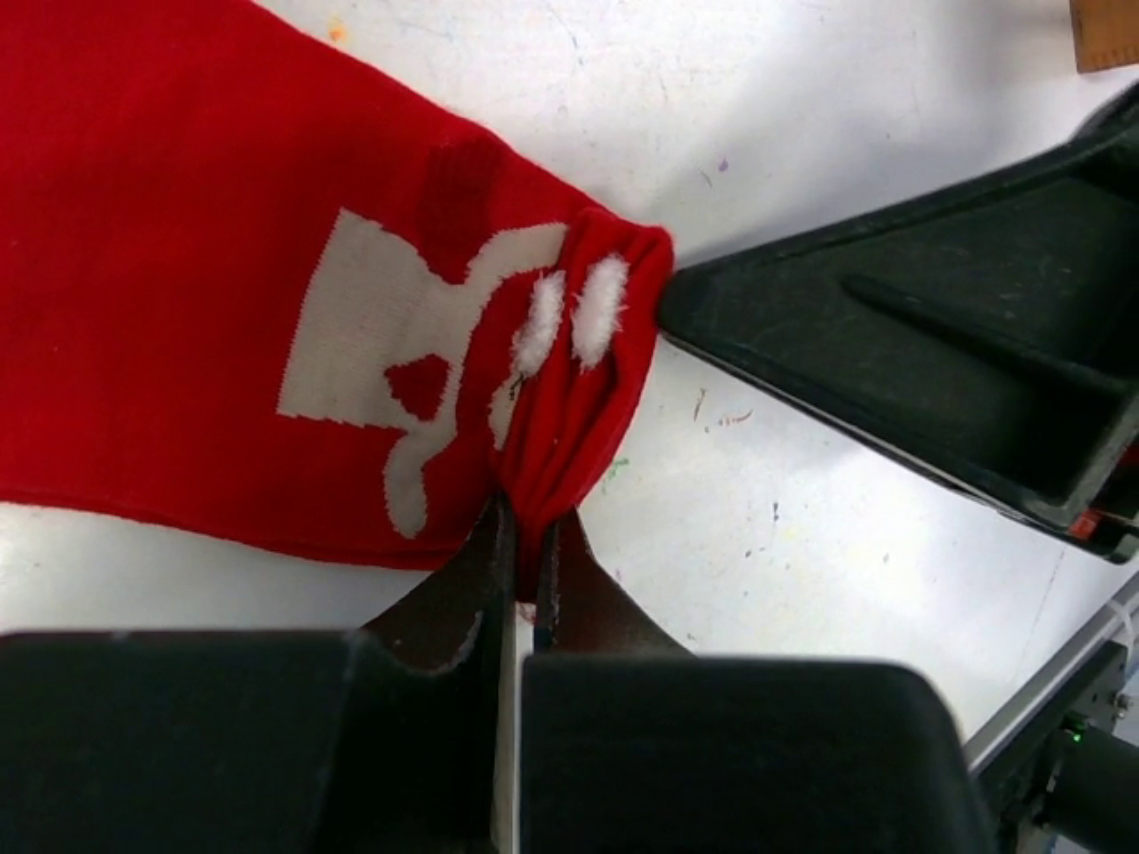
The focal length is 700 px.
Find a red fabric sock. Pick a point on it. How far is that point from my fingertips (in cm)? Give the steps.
Where the fingertips would meet: pixel (539, 514), depth ≈ 14.9 cm
Red fabric sock: pixel (306, 319), depth ≈ 11.4 cm
Ahead = object depth - fingertip depth = 11.4 - 14.9 = -3.5 cm
Right of the fingertips ≈ -3.7 cm
Down from the fingertips ≈ -3.6 cm
Straight-line distance = √(ahead² + right² + down²) = √((-3.5)² + (-3.7)² + (-3.6)²) = 6.2 cm
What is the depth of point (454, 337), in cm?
12.9
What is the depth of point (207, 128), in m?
0.10
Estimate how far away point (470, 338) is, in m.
0.13
